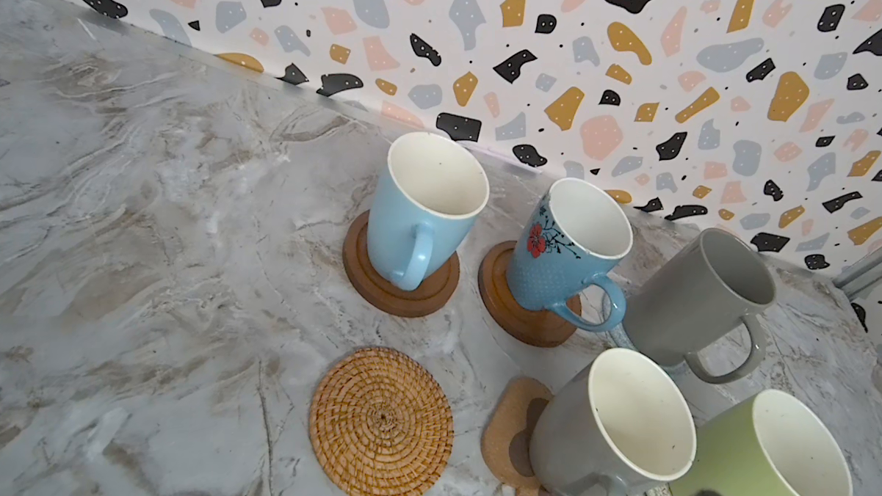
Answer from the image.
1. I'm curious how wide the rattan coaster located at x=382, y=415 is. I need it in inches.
Approx. 4.1 inches
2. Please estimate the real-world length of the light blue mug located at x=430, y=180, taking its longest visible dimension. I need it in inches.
Approx. 4.7 inches
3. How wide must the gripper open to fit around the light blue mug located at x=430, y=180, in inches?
Approx. 2.9 inches
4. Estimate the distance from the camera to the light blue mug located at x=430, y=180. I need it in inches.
Approx. 15.9 inches
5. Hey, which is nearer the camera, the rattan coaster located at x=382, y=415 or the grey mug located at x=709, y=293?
The rattan coaster
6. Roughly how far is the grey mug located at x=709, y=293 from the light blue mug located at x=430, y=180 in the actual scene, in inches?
Approx. 10.1 inches
